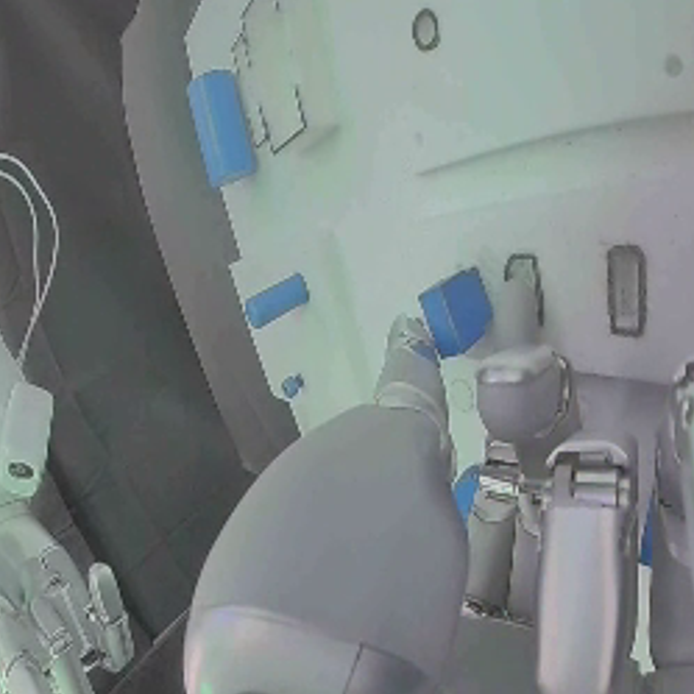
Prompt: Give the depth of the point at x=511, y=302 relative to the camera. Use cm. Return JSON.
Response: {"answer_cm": 11.8}

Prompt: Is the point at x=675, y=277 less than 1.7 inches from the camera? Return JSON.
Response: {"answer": false}

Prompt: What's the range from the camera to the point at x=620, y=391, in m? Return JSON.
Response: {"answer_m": 0.114}

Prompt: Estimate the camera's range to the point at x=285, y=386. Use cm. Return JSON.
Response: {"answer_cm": 30.0}

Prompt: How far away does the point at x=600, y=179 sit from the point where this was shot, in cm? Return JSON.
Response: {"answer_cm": 9.5}

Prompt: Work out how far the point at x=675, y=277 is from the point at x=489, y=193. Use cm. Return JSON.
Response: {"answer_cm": 7.0}

